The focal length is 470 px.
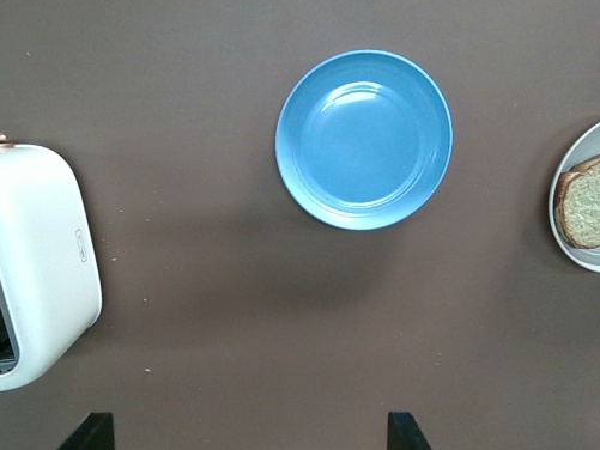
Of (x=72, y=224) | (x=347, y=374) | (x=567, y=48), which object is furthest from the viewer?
(x=347, y=374)

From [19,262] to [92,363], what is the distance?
0.247 m

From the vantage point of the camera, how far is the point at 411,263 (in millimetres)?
590

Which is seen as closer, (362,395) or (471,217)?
(471,217)

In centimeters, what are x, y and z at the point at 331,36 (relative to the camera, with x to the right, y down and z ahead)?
(3.4, -20.8, 52.2)

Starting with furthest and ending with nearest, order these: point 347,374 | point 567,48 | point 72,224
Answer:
point 347,374 → point 567,48 → point 72,224

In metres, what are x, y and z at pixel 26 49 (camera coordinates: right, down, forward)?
(-0.301, -0.193, 0.505)

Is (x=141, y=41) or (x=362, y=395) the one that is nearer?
(x=141, y=41)

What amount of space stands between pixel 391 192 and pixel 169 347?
0.346 meters

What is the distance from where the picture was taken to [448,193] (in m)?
0.572

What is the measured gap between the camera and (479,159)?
564 mm

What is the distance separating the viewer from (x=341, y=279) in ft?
1.934

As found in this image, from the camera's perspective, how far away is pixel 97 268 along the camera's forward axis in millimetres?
565

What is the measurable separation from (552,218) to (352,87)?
0.284 metres

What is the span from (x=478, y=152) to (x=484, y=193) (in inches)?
1.99

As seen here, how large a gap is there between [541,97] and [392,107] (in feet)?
0.577

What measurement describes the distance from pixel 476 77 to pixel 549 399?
0.451 meters

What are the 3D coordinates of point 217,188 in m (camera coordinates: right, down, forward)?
(-0.099, -0.043, 0.553)

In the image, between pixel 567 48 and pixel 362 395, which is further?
pixel 362 395

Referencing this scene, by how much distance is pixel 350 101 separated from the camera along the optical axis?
0.534m

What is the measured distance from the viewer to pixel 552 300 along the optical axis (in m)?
0.614

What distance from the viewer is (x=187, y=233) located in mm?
563

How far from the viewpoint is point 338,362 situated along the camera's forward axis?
616 mm
